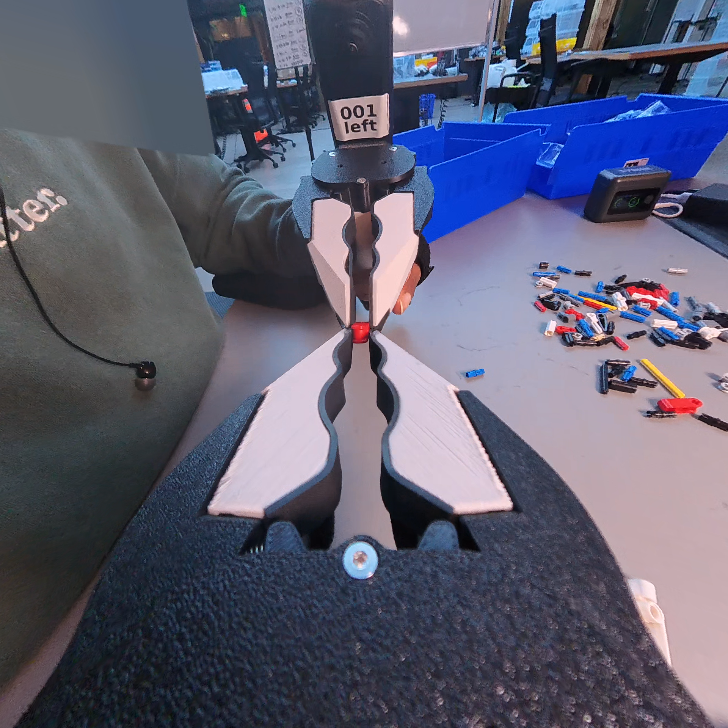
Tell me the distance from the viewpoint to the blue pin at 474,373. In millimeters, please. Format: JSON
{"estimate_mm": 255}
At what distance from the camera does the spot at 390,358 appear? In millimeters, please. Format: JSON
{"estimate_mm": 113}
Distance from camera: which is greater, the spot at 334,505 or the spot at 421,330? Format: JSON
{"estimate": "spot at 421,330"}
Camera distance of the spot at 72,614? In millimeters, please. Format: JSON
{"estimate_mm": 165}
